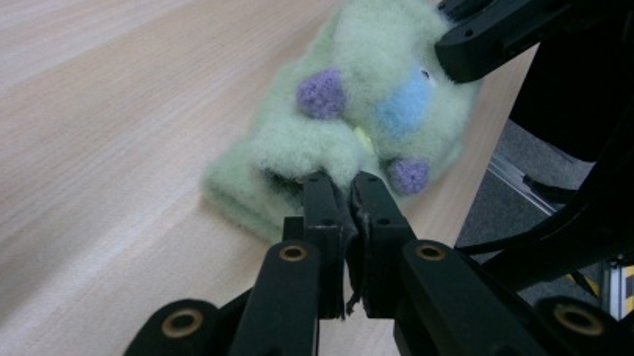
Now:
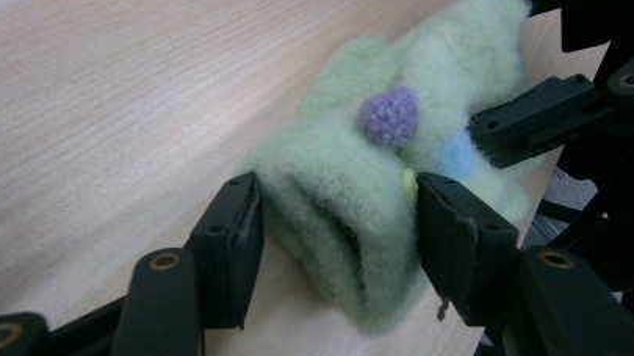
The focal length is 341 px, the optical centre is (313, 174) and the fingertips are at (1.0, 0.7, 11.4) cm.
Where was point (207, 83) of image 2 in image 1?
[176, 113]
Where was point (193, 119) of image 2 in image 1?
[163, 143]
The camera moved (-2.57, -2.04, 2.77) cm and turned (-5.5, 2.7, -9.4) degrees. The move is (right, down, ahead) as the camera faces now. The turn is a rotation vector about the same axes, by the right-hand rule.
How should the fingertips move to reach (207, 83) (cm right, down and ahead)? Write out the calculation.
Match in image 1: (176, 113)
Lens distortion: small
Corrected for the turn = (176, 113) rotated by (5.5, -2.7, 9.4) degrees = (168, 53)
Shift in x = 168 − 207 = -39 px
Pixels from centre = 168 − 313 = -145 px
Depth = (focal length × move right − pixels from centre × move ahead) / shift = (341 × (-2.57) − (-145) × 2.77) / (-39) = (-876.37 − (-401.65)) / (-39) = -474.72 / (-39) = 12.2 cm
Right of the camera = (x − centre x) × depth / focal length = (207 − 313) × 12.2 / 341 = -3.8 cm
Down from the camera = (y − centre y) × depth / focal length = (83 − 174) × 12.2 / 341 = -3.3 cm
From the fingertips = (right, down, depth) − fingertips = (-3.8, -3.3, 12.2) − (1.0, 0.7, 11.4) = (-4.8, -4.0, 0.8) cm
If I closed now, would that point be between the fingertips? no
